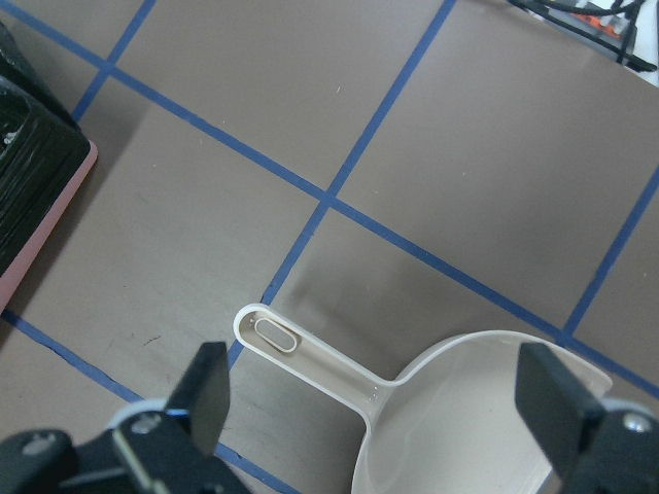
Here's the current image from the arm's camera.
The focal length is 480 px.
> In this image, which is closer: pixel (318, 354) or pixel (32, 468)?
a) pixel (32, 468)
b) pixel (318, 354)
a
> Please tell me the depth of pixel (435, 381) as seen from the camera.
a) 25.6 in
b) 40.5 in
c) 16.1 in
c
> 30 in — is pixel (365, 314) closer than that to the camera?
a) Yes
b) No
a
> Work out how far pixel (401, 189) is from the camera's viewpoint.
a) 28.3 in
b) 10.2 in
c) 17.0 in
c
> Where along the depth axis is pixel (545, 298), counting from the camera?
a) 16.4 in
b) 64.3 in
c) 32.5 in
a
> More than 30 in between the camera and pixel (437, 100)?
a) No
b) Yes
a
